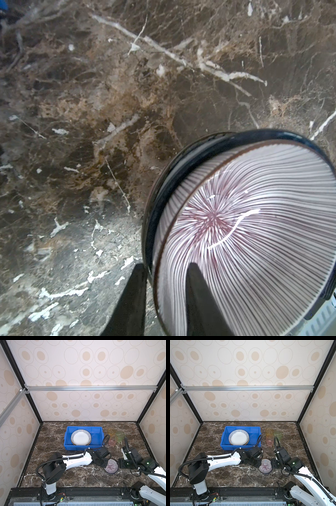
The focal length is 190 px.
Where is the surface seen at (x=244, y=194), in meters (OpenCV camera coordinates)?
(0.054, 0.017, 0.134)

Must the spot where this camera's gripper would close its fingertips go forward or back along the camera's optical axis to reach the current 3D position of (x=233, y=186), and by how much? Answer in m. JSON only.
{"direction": "forward", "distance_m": 0.037}

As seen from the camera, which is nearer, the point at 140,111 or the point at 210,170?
the point at 210,170

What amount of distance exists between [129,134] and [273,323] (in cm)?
15.8

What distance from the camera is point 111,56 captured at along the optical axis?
0.476ft

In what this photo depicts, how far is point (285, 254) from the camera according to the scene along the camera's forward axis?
0.132 m

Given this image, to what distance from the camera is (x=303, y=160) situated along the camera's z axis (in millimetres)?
103

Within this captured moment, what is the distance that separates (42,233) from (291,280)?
0.585 ft

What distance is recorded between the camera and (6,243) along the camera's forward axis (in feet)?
0.427

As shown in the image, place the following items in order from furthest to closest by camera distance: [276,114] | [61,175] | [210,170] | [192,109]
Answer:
1. [276,114]
2. [192,109]
3. [61,175]
4. [210,170]

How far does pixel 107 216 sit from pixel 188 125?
0.101 metres

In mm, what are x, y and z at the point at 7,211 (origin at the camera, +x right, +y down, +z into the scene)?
(-111, 28, 129)

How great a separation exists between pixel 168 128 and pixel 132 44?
2.68 inches

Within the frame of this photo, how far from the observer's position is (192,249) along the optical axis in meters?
0.132

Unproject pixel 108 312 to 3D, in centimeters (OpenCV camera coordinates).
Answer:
(-5.1, 11.5, 15.9)

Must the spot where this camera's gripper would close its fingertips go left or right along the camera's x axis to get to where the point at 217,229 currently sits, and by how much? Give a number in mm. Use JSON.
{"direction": "right", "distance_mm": 38}

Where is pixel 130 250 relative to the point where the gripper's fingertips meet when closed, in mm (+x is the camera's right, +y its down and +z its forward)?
(-30, 15, 68)

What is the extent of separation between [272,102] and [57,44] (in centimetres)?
20.6

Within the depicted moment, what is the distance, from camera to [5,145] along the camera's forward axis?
0.126 meters

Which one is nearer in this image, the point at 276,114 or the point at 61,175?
the point at 61,175

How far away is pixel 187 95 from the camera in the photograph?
0.170 meters

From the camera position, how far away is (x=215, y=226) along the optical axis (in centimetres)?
14.0

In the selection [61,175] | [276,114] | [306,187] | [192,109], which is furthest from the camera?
[276,114]

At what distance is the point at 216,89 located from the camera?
180 millimetres

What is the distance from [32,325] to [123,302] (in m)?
0.128

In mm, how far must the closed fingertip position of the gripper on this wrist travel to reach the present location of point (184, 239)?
38
